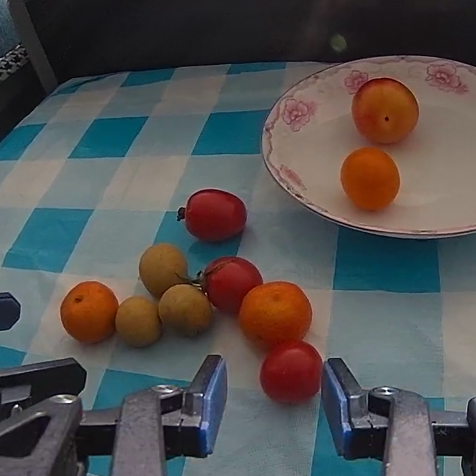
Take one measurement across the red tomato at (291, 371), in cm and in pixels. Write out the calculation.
True span: about 2.7 cm
Edges: (291, 341), (291, 403)
Apparent span = 403 - 341 = 62 px
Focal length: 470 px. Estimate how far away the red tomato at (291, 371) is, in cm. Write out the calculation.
Depth = focal length * true span / apparent span = 470 * 2.7 / 62 = 20.5 cm
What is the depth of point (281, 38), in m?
0.376
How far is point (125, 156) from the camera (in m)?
0.345
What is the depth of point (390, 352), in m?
0.211
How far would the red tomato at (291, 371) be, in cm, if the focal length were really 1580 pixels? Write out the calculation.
Depth = focal length * true span / apparent span = 1580 * 2.7 / 62 = 68.8 cm
